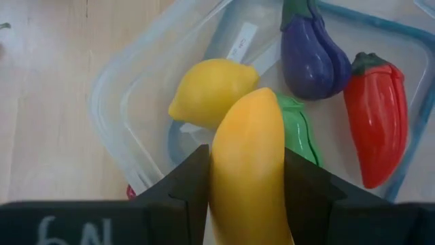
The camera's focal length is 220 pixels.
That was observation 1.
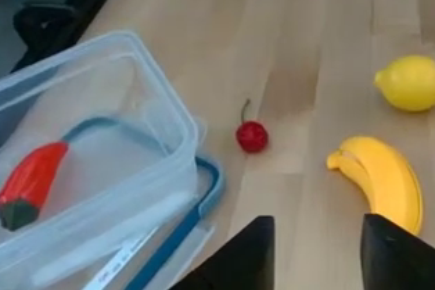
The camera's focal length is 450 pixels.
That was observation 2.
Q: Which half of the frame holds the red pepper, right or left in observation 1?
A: right
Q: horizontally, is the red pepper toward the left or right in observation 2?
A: left
